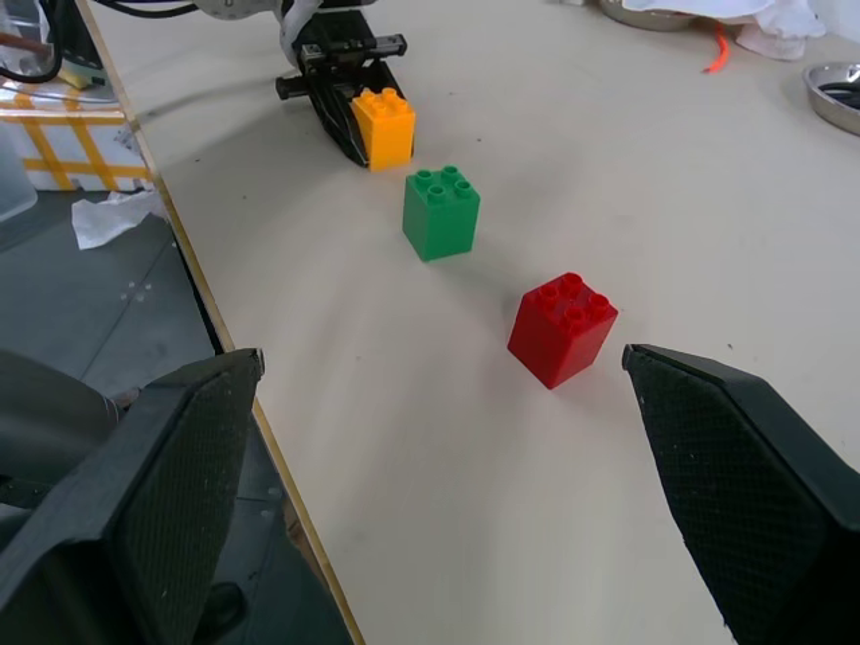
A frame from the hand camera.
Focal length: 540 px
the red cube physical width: 0.047 m
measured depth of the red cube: 0.224 m
